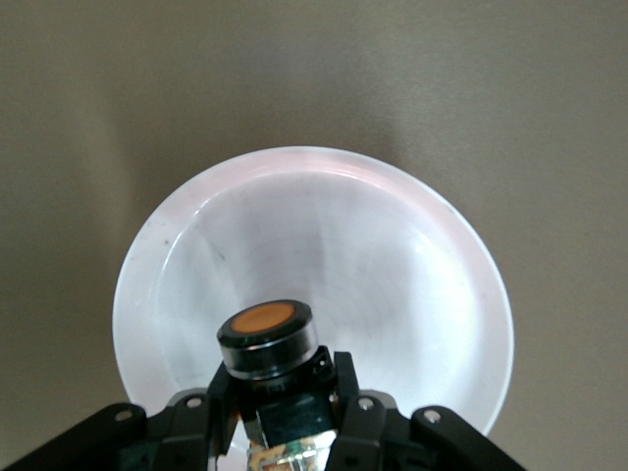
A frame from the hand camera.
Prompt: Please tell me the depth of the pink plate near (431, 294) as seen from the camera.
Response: About 17.6 cm.

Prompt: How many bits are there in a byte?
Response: Eight bits

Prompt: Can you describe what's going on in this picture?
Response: A black gripper is holding a container with a dark cap over a round white plate with a slight pink tint. The plate sits on a plain brownish-grey surface, and light is reflecting off its right side.

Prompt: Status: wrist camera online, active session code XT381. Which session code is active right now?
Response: The active session code is XT381.

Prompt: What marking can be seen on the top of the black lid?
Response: There is an orange circle in the middle of the black lid.

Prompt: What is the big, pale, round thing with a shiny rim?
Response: A plate

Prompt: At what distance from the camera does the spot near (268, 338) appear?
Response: About 12.7 cm.

